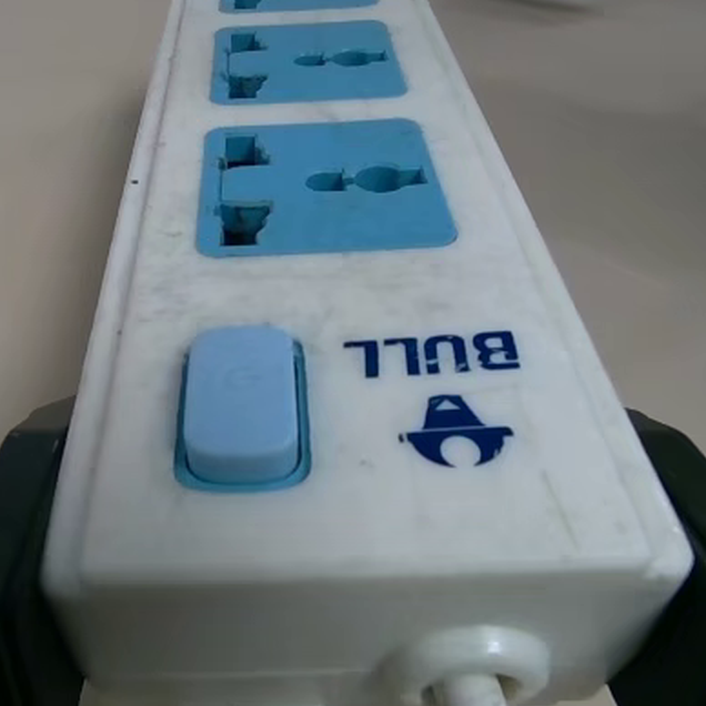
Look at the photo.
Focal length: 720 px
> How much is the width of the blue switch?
1.1 cm
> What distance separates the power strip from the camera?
6.5 cm
